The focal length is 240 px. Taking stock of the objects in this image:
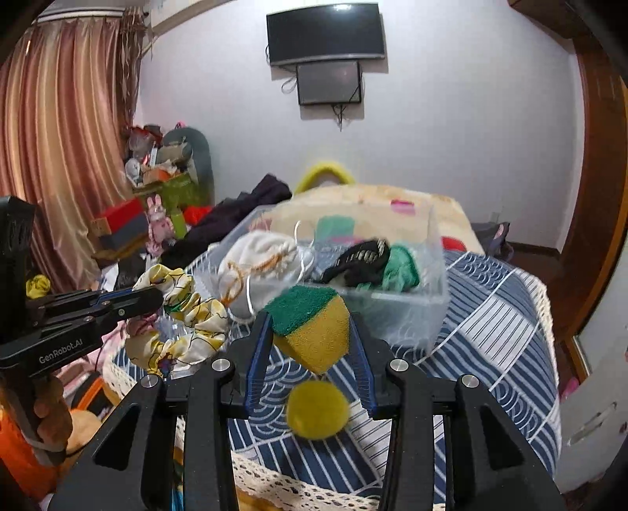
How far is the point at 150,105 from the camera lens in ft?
4.903

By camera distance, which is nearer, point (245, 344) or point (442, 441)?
point (245, 344)

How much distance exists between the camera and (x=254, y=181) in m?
1.727

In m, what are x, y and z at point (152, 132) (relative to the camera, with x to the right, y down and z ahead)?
(-1.260, -1.048, 1.482)

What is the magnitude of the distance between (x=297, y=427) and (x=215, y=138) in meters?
1.920

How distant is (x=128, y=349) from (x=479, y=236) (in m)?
1.733

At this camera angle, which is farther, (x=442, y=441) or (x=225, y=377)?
(x=442, y=441)

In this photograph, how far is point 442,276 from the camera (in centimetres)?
17.4

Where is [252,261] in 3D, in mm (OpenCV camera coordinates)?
(-63, 0, 276)

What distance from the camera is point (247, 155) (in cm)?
162.3

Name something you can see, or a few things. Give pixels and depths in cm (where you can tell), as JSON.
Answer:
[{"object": "yellow ball", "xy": [317, 408], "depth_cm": 14.9}, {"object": "white pouch", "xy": [258, 255], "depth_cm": 28.8}, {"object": "blue patterned tablecloth", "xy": [490, 315], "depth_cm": 20.4}, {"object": "clear plastic bin", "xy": [408, 310]}]

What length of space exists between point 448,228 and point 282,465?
0.721 m

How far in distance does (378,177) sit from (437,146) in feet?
1.521

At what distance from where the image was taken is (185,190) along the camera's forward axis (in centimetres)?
155.3

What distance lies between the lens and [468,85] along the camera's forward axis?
0.977 meters

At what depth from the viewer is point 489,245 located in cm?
124.4

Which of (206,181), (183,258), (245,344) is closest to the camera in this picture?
(245,344)

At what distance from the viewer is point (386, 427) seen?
0.493 ft
